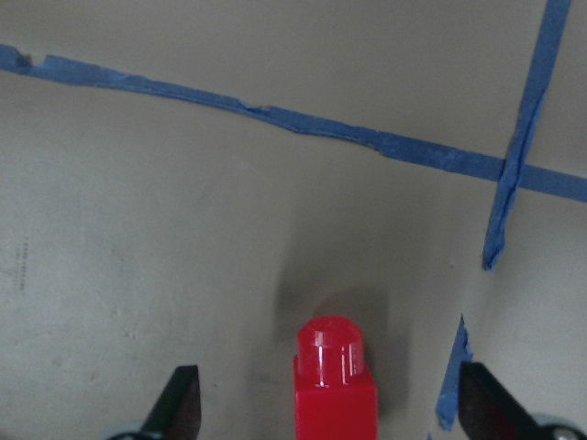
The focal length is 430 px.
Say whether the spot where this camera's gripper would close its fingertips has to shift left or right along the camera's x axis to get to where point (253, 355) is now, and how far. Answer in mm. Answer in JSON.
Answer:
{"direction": "left", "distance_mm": 30}

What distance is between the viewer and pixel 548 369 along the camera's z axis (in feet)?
0.634

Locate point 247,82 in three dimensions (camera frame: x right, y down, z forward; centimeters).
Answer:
(-1.9, -5.5, 17.0)

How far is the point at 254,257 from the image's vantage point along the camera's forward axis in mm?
181

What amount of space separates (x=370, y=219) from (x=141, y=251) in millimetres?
97

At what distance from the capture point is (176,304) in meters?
0.183

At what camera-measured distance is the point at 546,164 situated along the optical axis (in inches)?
7.03

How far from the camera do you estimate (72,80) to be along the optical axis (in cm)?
16.7

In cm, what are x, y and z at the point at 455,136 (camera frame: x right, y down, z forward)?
(6.6, -3.5, 17.6)

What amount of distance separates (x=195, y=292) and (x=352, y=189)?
0.080m

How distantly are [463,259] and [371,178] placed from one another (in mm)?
54

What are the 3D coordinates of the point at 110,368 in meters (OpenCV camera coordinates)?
(-0.081, 0.065, 0.186)

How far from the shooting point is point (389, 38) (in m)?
0.169

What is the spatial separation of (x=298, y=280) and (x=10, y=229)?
0.121 metres

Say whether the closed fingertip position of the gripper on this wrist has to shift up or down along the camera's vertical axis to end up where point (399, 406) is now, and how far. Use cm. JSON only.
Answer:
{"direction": "down", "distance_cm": 2.7}

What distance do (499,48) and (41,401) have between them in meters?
0.246

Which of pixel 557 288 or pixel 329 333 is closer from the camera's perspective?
pixel 329 333

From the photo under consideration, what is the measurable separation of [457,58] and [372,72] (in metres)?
0.034

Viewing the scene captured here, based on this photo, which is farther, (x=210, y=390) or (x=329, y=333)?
(x=210, y=390)

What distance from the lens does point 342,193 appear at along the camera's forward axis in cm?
17.8

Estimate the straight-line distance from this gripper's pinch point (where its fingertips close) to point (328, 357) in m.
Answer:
0.006

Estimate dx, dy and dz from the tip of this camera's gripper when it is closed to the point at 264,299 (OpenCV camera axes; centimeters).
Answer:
(-2.5, -2.3, 2.3)

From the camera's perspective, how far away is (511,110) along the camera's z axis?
0.175 meters

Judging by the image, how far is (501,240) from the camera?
7.21 inches
